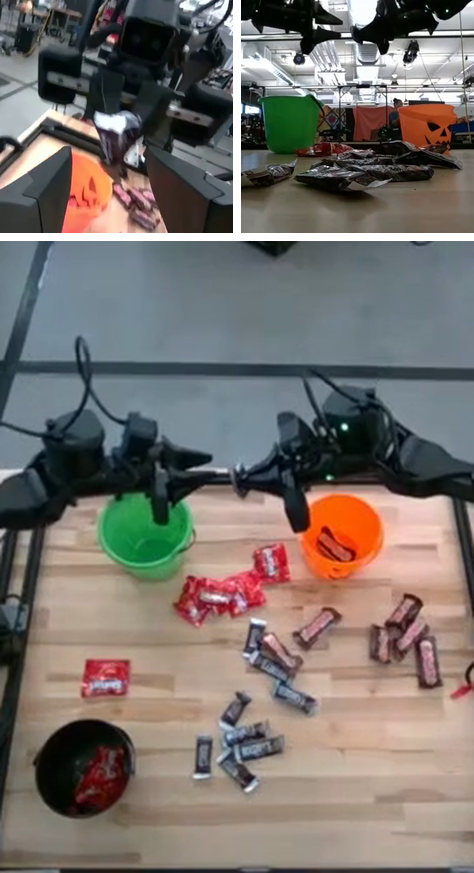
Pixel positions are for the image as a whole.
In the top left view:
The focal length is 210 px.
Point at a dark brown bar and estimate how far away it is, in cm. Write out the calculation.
Location: (117, 135)
Opposite edges: (117, 112), (117, 163)
Apparent span = 163 - 112 = 51 px
Real span ≈ 3.7 cm
Distance = focal length * real span / apparent span = 210 * 3.7 / 51 = 15.2 cm
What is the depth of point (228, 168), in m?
2.85
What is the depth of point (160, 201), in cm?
8.9
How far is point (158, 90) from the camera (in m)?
0.18
